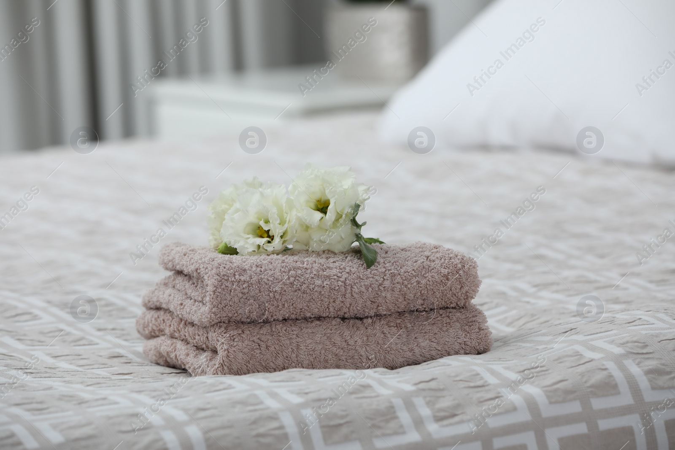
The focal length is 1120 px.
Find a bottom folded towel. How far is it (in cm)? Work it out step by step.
Position in the image: (312, 342)
Edges: (144, 347), (490, 337)
Apparent size = √((490 - 144)² + (347 - 337)²) = 346 px
Physical size ≈ 29.7 cm
Distance = focal length × physical size / apparent size = 1120 × 29.7 / 346 = 96.1 cm
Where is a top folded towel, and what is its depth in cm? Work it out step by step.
Position in the image: (310, 283)
Edges: (143, 296), (478, 280)
Apparent size = √((478 - 143)² + (296 - 280)²) = 335 px
Physical size ≈ 28.4 cm
Distance = focal length × physical size / apparent size = 1120 × 28.4 / 335 = 94.9 cm
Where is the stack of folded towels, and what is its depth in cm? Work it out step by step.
Position in the image: (312, 310)
Edges: (139, 318), (479, 310)
Apparent size = √((479 - 139)² + (318 - 310)²) = 340 px
Physical size ≈ 29.0 cm
Distance = focal length × physical size / apparent size = 1120 × 29.0 / 340 = 95.5 cm
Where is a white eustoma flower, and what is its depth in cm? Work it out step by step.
Position in the image: (326, 208)
Edges: (321, 249), (330, 168)
Apparent size = √((330 - 321)² + (249 - 168)²) = 81 px
Physical size ≈ 7.0 cm
Distance = focal length × physical size / apparent size = 1120 × 7.0 / 81 = 96.8 cm
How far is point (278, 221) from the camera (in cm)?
95.6
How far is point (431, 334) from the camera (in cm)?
97.3
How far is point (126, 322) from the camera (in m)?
1.146
